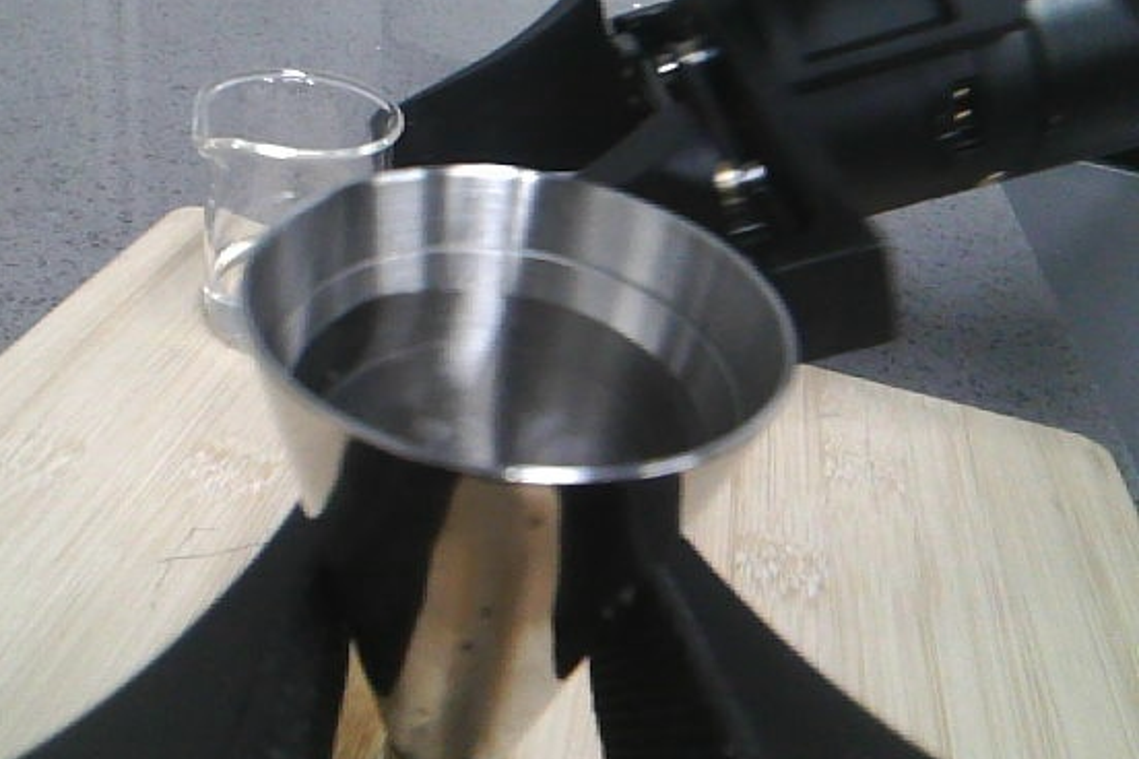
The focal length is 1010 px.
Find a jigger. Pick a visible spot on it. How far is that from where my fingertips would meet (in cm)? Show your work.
Where the fingertips would meet: at (476, 561), depth ~ 11.6 cm
Jigger: at (500, 349), depth ~ 11.3 cm
Forward = object depth - fingertip depth = 11.3 - 11.6 = -0.3 cm
Right of the fingertips ~ 0.3 cm
Down from the fingertips ~ -2.4 cm
Total distance = sqrt(forward**2 + right**2 + down**2) = sqrt((-0.3)**2 + 0.3**2 + (-2.4)**2) = 2.4 cm
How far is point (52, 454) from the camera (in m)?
0.213
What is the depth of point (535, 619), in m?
0.082
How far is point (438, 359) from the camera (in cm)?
11.2
